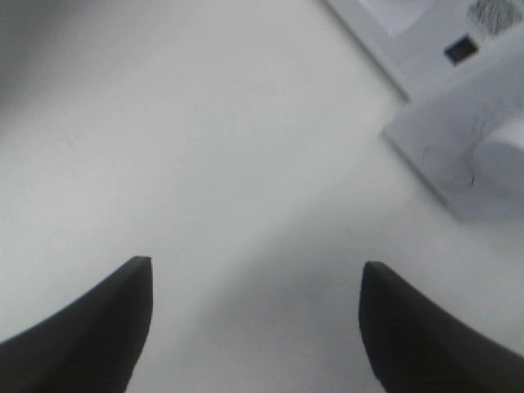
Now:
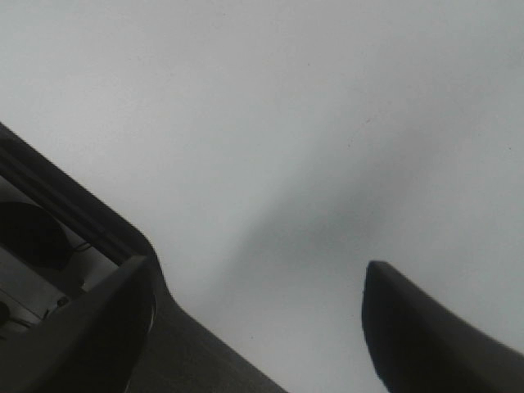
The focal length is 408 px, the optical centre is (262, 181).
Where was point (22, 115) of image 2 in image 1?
out of view
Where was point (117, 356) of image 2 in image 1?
on the gripper
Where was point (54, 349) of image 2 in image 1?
on the gripper
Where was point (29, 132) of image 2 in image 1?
out of view
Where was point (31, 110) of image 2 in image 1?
out of view
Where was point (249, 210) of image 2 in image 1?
out of view
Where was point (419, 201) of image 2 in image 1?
out of view
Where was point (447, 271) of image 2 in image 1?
out of view
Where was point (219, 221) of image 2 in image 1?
out of view
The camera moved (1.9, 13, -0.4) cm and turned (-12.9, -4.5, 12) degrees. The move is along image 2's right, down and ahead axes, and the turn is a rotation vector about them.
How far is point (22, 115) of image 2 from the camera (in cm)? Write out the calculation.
In image 1: out of view, so can't triangulate
Depth ≈ 27.7 cm
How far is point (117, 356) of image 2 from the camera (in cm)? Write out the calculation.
In image 1: it moves with the camera, so can't triangulate
Depth ≈ 9.3 cm
